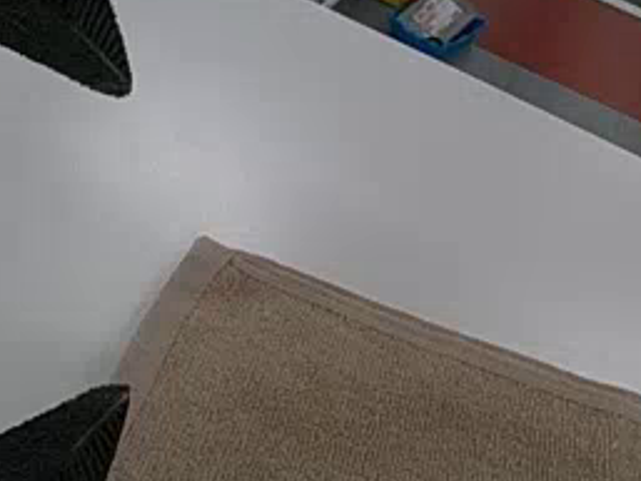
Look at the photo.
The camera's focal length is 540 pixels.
How far does the surface at (x=567, y=409) sit from the surface at (x=313, y=332)? Roughly is fine.
122mm
How far does the surface at (x=577, y=472) sit from the surface at (x=355, y=103)? Roughly is fine.
242mm
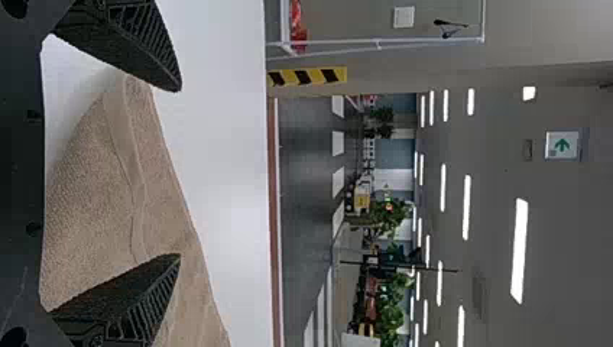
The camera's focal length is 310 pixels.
How far does the surface at (x=380, y=130) sit from the surface at (x=369, y=136)? Roughly is fine.
372mm
How far does the surface at (x=538, y=130) sit from the surface at (x=544, y=70)? Roughly is fine.
1862mm
